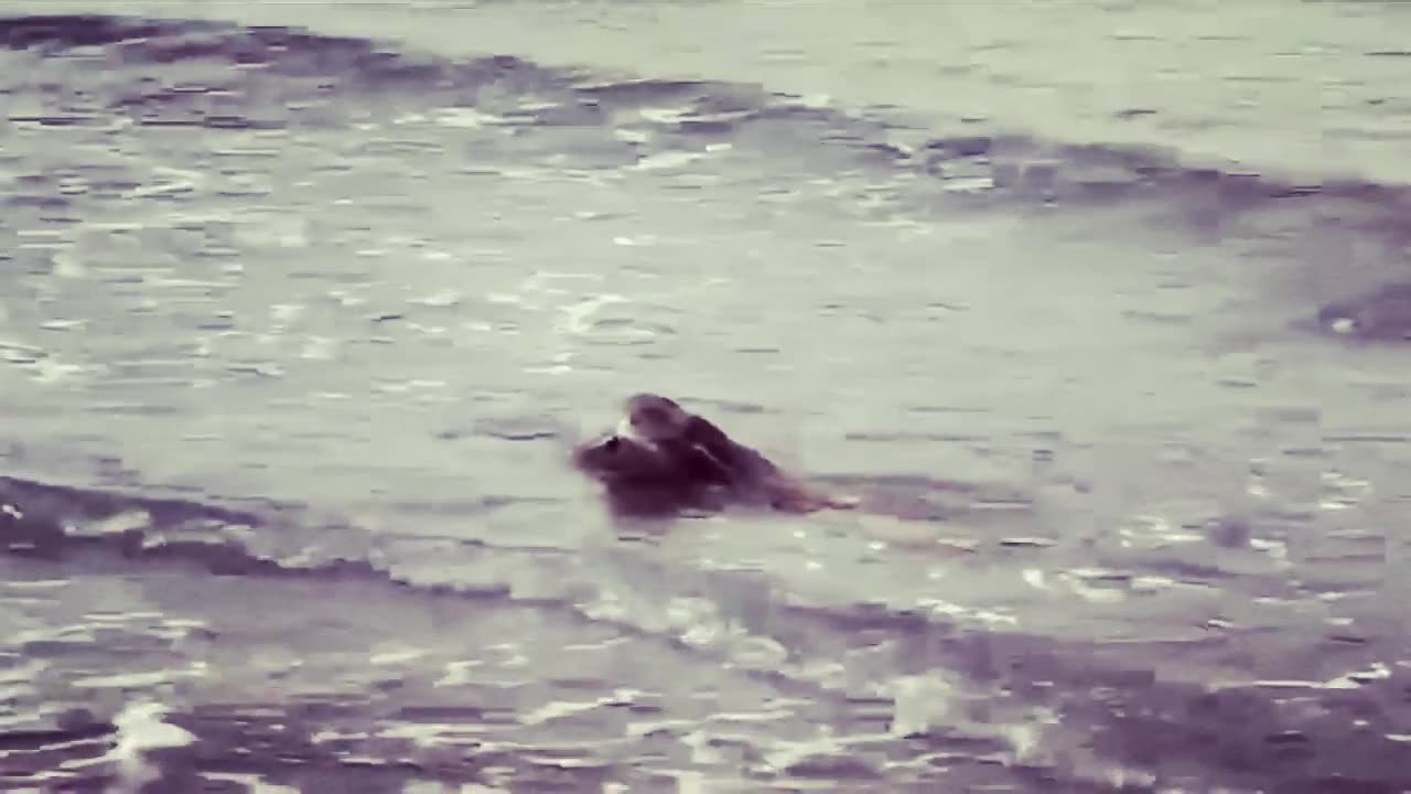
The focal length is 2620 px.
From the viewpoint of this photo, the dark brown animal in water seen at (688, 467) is 4.73 m away.
